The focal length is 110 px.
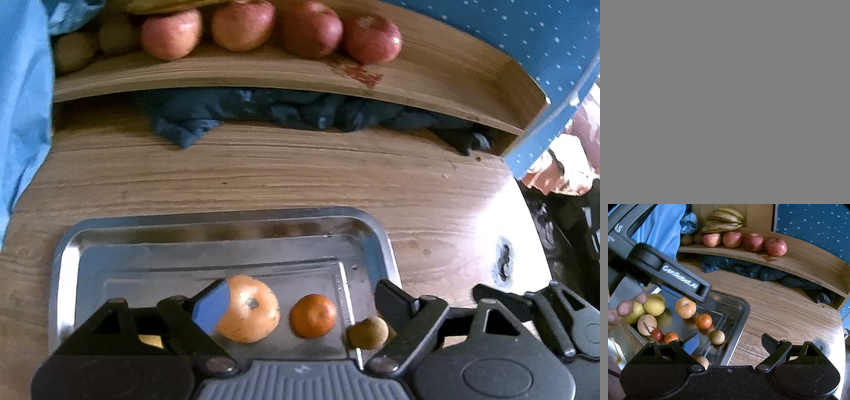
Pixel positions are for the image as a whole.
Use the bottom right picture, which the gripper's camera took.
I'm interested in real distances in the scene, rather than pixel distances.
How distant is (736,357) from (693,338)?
10.4 centimetres

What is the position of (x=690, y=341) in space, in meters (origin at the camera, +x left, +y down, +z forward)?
(0.040, 0.034, 0.107)

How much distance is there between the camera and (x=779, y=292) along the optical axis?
29.4 centimetres

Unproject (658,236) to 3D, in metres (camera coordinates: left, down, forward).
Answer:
(0.277, -0.276, 0.306)

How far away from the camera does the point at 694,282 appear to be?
8.9 centimetres

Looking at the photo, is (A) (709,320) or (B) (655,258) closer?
(B) (655,258)

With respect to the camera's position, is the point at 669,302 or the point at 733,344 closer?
the point at 733,344

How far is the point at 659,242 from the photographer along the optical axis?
321mm

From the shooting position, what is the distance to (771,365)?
0.056 meters

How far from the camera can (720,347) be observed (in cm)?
19.8

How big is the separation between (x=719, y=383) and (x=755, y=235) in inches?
14.24

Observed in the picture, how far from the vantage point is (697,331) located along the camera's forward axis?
8.70 inches

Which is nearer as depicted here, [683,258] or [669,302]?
[669,302]

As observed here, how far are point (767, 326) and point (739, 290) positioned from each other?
126mm

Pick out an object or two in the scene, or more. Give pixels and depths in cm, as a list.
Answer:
- cherry tomato [657, 334]: 19.3 cm
- striped pale melon [647, 324]: 18.8 cm
- pale orange fruit [685, 307]: 21.7 cm
- mandarin [703, 321]: 21.0 cm
- kiwi [716, 337]: 18.7 cm

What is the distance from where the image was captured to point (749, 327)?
0.745 feet

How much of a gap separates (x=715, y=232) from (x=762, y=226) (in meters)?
0.160

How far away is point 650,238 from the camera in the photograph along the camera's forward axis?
275mm
